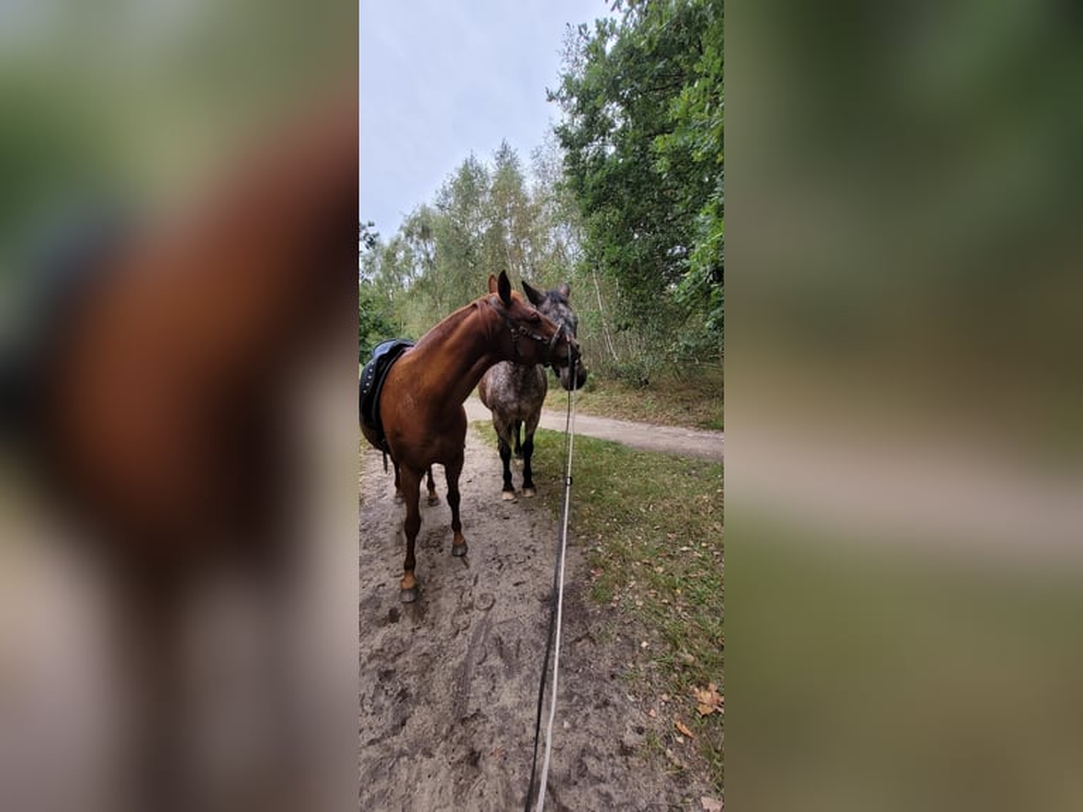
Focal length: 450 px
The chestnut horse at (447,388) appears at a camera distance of 2.43m.
